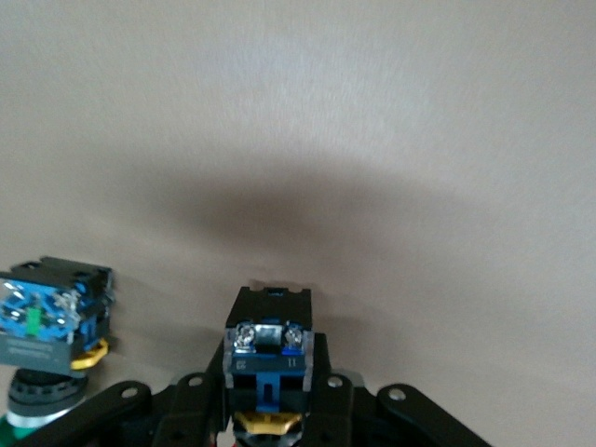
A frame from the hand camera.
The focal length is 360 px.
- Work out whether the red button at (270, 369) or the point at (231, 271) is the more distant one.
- The point at (231, 271).
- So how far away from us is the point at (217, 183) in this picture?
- Estimated at 15.6 cm.
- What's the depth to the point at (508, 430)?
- The camera is 17.9 cm from the point at (508, 430).
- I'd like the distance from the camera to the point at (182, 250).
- The camera is 16.3 cm from the point at (182, 250).
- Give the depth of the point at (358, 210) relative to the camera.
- Around 15.7 cm.
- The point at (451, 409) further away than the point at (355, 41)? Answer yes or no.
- Yes.
